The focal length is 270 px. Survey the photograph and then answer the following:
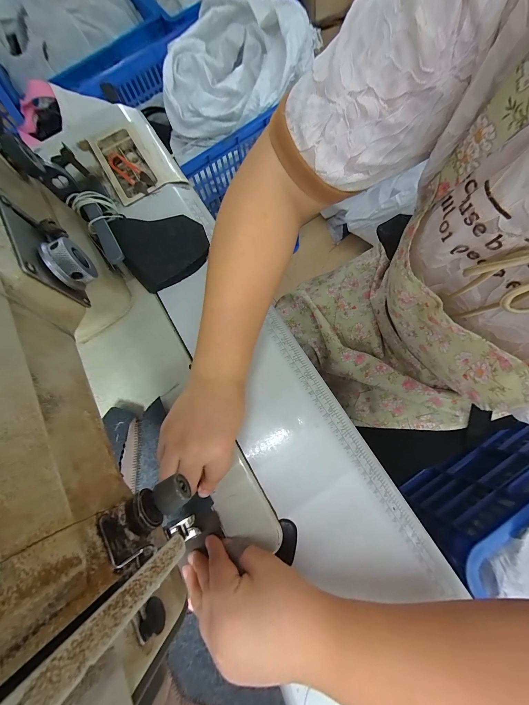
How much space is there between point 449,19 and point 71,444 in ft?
1.014

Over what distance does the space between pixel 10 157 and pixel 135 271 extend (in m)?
0.141

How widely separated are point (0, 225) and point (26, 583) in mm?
209

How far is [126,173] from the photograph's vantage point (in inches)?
16.19

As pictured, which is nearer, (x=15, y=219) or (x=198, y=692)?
(x=15, y=219)

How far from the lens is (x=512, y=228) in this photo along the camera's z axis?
0.173 m

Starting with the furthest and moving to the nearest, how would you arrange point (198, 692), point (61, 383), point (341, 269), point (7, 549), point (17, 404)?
point (341, 269), point (198, 692), point (61, 383), point (17, 404), point (7, 549)

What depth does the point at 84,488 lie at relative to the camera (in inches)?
5.83

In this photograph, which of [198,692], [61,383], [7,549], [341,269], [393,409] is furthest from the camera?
[341,269]

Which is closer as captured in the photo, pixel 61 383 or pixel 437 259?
pixel 61 383

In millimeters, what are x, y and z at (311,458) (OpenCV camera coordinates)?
(51, 114, 286)

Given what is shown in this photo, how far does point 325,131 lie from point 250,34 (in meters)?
0.668

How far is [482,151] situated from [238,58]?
30.14 inches

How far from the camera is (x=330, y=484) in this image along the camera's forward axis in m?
0.277

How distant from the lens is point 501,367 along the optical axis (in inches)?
8.46

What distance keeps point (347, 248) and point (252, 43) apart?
677 mm

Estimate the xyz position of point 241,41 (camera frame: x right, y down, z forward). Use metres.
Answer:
(-0.054, -0.717, 0.612)

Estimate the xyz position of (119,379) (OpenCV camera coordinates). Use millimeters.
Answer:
(-180, 33, 329)

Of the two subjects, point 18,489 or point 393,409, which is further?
point 393,409

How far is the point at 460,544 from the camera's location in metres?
0.403

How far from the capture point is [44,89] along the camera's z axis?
502 millimetres

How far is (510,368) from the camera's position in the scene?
207 mm

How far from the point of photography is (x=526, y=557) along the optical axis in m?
0.357
